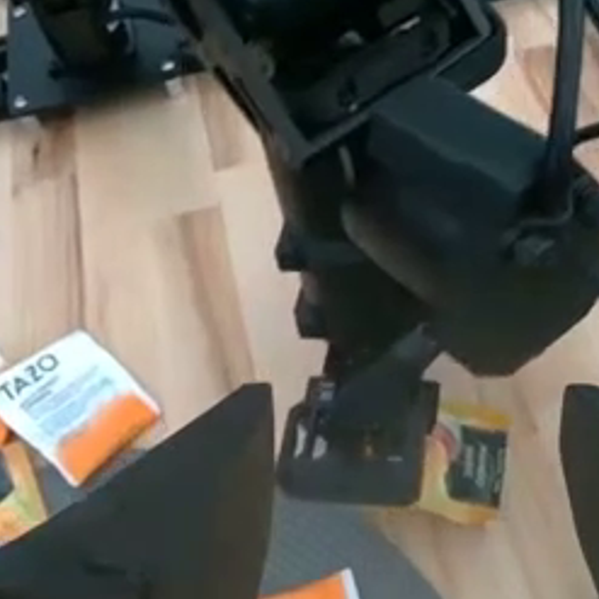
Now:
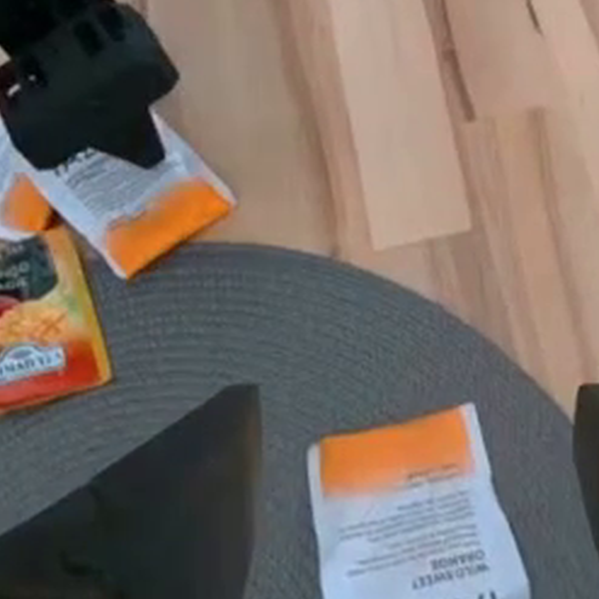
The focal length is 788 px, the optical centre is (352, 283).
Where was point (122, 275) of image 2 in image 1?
[72, 481]
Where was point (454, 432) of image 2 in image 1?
[336, 592]
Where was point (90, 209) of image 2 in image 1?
[44, 427]
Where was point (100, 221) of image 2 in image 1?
[53, 437]
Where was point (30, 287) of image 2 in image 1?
out of view
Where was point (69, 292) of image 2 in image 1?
[23, 496]
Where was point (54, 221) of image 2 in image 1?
[10, 438]
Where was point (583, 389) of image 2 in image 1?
on the gripper
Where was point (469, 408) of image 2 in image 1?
[347, 573]
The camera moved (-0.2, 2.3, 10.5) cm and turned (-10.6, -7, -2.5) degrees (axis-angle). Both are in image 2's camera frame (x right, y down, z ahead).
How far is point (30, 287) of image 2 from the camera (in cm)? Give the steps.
Match in image 1: out of view, so can't triangulate
Depth ≈ 33.6 cm
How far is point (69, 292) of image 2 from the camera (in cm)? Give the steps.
Match in image 1: (23, 496)
Lens distortion: small
With the camera's turn undone = (23, 496) rotated by (10.6, 7, 2.5) degrees = (134, 328)
Parallax in x = 134 - 69 = 65 px
Pixels from centre = 134 - 352 = -218 px
Depth = (focal length × move right - pixels from centre × move ahead) / parallax = (788 × (-0.2) - (-218) × 10.5) / 65 = (-157.6 - (-2289)) / 65 = 2131.4 / 65 = 32.8 cm
